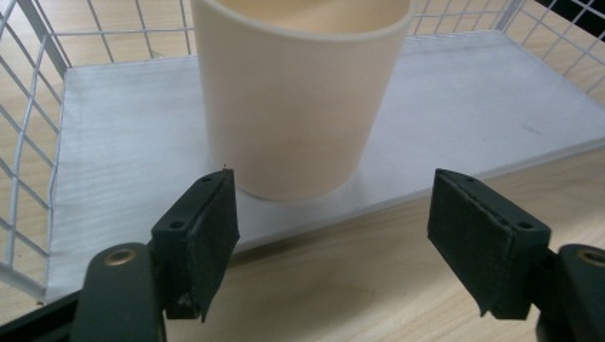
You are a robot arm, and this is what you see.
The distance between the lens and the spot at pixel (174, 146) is 6.8 inches.
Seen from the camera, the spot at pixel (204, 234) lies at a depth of 2.9 inches.
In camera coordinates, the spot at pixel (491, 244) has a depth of 2.9 inches.
